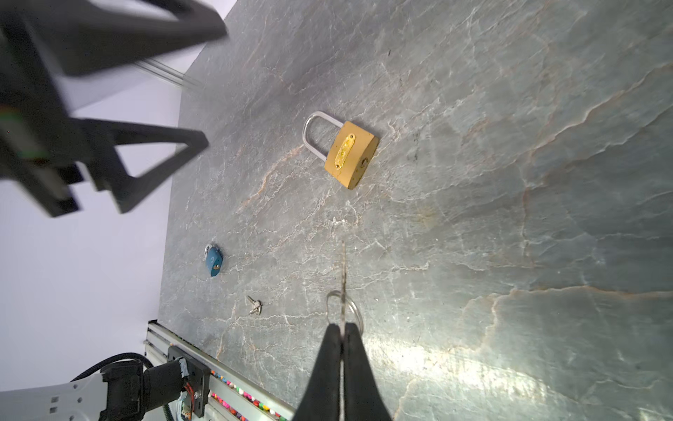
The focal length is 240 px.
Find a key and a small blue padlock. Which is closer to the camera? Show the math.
Key: pixel (344, 269), depth ≈ 24.2 cm
Small blue padlock: pixel (214, 260), depth ≈ 42.4 cm
Depths: 24.2 < 42.4
Closer to the camera: key
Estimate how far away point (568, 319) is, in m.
0.140
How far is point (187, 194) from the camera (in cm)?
60.1
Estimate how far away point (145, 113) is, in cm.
72.2
